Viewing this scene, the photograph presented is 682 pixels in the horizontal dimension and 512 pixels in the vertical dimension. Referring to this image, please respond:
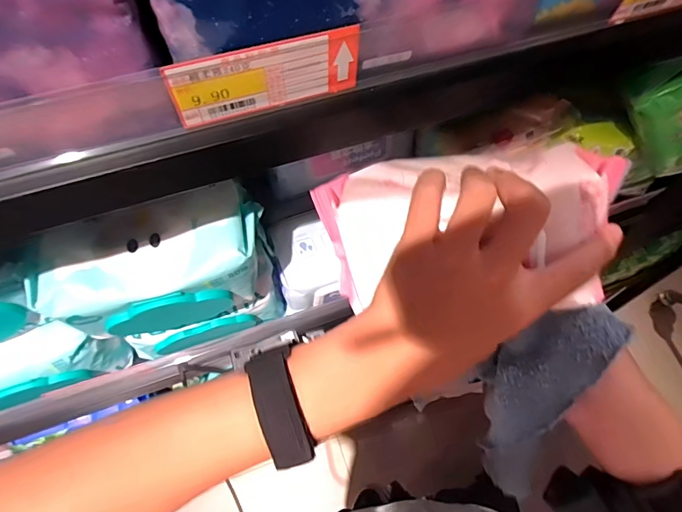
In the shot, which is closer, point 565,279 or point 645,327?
point 565,279

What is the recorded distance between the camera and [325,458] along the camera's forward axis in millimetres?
1291

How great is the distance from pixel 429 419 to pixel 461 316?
1275mm

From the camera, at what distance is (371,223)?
282mm

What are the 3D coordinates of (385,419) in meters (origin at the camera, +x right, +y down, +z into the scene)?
(0.139, 0.512, 1.356)

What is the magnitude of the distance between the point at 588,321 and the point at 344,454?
120.8 cm

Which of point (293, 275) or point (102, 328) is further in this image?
point (293, 275)

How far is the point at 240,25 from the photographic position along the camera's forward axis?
191 millimetres

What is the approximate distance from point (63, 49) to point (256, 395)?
0.18 metres

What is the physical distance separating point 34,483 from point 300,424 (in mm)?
401

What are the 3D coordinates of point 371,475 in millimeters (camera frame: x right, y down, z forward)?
(90, 640, 1264)

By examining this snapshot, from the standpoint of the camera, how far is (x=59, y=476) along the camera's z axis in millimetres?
500

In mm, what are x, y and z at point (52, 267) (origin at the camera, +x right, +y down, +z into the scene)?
(-207, 8, 310)

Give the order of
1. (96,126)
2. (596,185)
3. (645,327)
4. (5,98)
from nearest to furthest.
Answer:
(5,98), (96,126), (596,185), (645,327)

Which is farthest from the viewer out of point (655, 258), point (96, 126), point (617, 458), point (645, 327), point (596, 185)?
point (645, 327)

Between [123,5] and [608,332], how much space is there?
0.32m

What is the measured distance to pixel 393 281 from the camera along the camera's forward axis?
24.7 centimetres

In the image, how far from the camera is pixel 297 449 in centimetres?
23.0

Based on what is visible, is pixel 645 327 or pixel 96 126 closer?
pixel 96 126

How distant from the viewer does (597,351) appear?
0.27 m

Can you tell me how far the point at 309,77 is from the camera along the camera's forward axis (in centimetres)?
22.6

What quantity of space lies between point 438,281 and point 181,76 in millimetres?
163

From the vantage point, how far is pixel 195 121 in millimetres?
225
